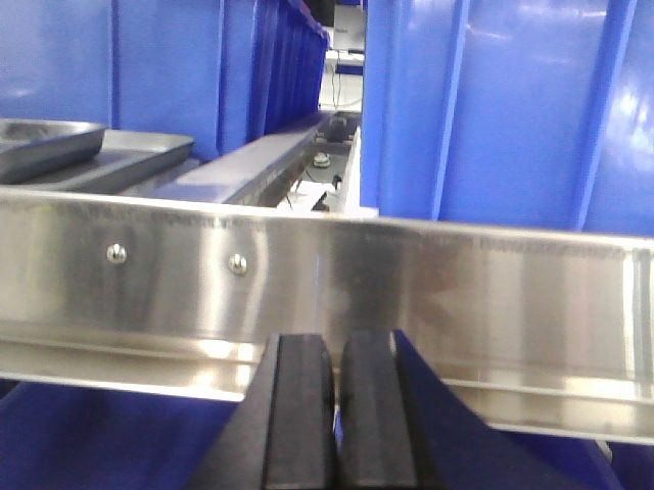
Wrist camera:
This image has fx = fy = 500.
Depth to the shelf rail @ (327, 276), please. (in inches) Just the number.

8.9

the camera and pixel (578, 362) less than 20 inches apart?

yes

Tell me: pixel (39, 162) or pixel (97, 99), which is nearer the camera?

pixel (39, 162)

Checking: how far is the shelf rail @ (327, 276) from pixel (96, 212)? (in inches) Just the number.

4.3

